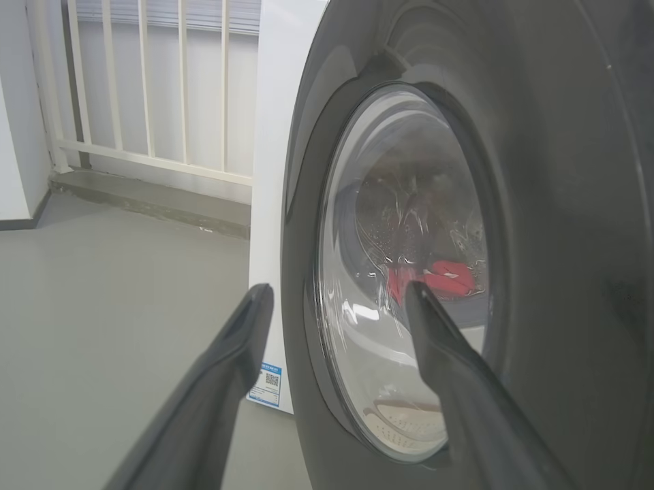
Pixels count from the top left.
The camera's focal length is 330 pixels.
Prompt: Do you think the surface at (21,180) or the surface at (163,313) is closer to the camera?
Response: the surface at (163,313)

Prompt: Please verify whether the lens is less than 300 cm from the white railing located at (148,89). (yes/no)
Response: yes

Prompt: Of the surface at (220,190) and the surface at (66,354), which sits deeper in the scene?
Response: the surface at (220,190)

